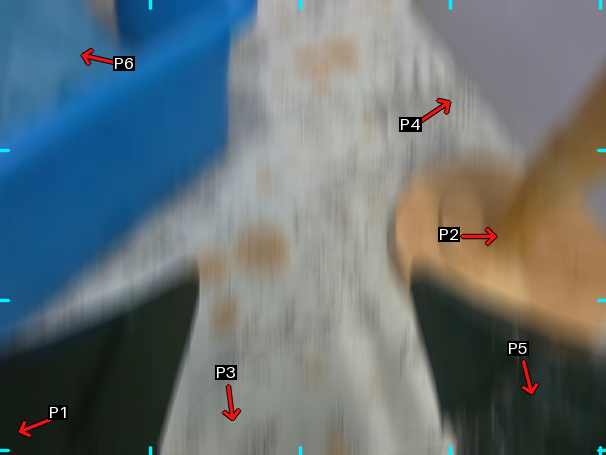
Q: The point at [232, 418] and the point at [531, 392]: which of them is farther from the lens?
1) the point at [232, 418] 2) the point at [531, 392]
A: 1)
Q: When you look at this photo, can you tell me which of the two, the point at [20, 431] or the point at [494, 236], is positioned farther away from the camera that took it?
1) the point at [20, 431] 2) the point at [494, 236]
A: 2)
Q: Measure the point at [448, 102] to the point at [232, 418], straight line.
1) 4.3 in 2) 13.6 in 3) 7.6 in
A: 2)
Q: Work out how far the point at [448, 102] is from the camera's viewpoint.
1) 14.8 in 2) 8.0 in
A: 1)
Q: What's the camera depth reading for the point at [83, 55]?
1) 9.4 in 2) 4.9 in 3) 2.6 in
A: 1)
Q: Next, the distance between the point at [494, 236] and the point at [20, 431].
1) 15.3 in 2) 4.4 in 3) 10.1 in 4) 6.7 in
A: 3)
